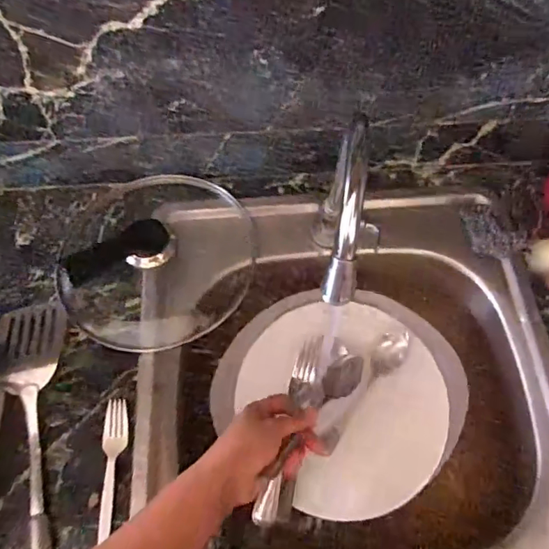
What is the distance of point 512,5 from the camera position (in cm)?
48.4

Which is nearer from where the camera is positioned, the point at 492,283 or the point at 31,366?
the point at 31,366

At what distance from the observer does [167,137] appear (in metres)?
0.625

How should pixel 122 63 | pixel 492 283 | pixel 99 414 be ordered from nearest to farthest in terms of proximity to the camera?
pixel 122 63 < pixel 99 414 < pixel 492 283

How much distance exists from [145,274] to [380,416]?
0.327 meters

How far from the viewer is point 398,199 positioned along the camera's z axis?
71.4 centimetres

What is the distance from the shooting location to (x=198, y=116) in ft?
1.952

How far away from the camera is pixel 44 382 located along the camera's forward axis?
1.892 feet

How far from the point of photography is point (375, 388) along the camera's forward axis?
0.621 metres

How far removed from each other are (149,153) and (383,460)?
46.8 cm

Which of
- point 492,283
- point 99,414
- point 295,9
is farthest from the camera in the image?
point 492,283

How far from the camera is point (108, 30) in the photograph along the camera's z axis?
48.7cm

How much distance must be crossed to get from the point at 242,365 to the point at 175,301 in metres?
0.115

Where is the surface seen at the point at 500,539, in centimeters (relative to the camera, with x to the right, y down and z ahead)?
(23.4, 27.4, 53.3)

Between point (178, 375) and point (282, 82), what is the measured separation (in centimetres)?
35.3

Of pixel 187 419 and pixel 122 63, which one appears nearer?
pixel 122 63

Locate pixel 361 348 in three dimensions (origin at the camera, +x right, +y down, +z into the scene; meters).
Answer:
(0.108, 0.092, 0.635)

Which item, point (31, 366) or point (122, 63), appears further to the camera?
point (31, 366)

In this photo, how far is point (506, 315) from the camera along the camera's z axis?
0.618 m

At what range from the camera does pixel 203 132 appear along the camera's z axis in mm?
619

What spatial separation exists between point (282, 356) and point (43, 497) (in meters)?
0.290

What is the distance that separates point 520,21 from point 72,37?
0.452m

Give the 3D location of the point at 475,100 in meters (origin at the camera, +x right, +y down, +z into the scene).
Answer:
(0.247, -0.214, 0.603)
